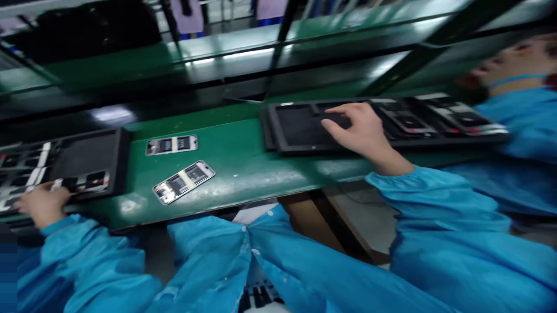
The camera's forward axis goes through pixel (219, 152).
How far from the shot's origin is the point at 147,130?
511 millimetres

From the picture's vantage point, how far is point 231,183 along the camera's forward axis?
1.213 feet

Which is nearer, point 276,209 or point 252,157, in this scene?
point 252,157

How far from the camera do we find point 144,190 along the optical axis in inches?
15.51

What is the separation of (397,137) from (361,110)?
196mm

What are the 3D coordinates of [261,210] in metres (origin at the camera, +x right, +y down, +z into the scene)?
(0.157, 0.287, 0.506)

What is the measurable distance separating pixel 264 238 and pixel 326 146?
33.6cm

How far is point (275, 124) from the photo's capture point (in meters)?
0.380

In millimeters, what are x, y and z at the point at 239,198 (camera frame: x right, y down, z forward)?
(54, 156, 351)

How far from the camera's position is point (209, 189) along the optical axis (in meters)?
0.368

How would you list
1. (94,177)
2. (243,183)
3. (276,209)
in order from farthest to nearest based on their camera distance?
(276,209) > (94,177) > (243,183)

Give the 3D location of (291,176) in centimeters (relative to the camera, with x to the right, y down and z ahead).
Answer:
(19.4, 8.5, 36.3)

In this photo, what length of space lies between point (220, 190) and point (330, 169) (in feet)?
1.013

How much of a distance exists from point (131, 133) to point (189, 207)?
1.343ft

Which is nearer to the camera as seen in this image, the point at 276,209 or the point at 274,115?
the point at 274,115

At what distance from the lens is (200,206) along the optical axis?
1.154 ft

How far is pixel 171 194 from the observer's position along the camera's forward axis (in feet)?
1.212

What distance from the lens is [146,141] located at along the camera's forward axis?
471mm

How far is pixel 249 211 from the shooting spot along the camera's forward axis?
517 millimetres

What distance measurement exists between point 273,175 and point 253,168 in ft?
0.187

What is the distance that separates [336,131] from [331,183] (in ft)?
0.744

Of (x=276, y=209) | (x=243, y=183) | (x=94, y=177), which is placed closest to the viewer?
(x=243, y=183)
